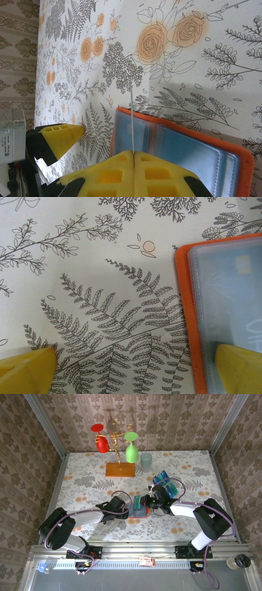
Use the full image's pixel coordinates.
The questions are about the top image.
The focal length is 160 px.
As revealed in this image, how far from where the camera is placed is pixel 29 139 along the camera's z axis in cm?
22.2

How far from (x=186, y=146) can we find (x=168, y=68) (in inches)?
2.79

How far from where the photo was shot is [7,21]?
53.3 centimetres

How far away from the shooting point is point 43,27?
476 mm

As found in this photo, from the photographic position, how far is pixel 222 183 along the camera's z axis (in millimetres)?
99

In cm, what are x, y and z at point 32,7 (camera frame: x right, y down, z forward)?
(-36.4, -33.0, 57.5)

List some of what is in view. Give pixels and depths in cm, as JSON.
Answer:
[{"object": "grey block", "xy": [10, 131], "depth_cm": 14.1}]

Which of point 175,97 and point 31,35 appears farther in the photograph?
point 31,35

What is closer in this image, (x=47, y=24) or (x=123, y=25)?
(x=123, y=25)

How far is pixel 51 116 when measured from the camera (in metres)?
0.40

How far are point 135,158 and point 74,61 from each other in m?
0.27

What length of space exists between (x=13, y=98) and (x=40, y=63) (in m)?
0.18

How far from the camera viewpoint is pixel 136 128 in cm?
16.5

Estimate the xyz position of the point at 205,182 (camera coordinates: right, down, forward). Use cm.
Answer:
(4.9, 5.7, 10.7)

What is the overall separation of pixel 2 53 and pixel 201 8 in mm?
643

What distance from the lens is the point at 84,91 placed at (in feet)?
0.89

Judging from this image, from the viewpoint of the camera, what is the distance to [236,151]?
3.74 inches

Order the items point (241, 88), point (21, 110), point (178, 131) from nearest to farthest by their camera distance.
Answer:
1. point (241, 88)
2. point (178, 131)
3. point (21, 110)
